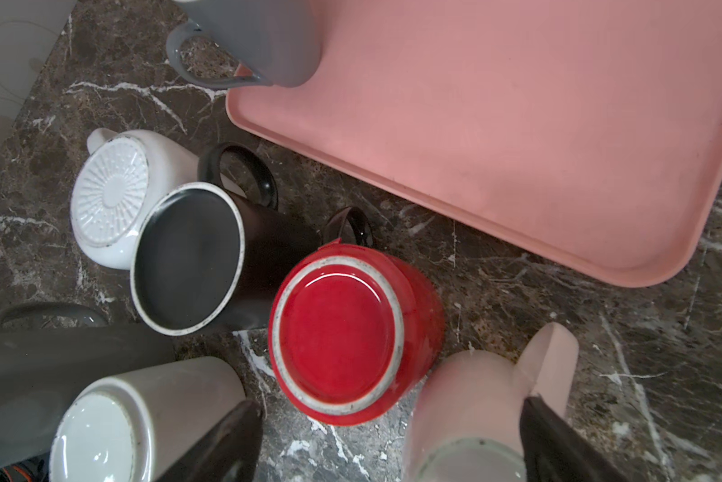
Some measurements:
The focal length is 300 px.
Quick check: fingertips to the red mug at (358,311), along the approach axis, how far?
Roughly 55 mm.

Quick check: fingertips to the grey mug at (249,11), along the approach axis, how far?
Roughly 181 mm.

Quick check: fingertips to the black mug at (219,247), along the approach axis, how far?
Roughly 81 mm.

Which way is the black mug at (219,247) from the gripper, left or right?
Looks like left.

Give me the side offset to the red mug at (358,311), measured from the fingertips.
It's 16 mm left.

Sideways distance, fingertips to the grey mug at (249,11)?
Maybe 95 mm left.

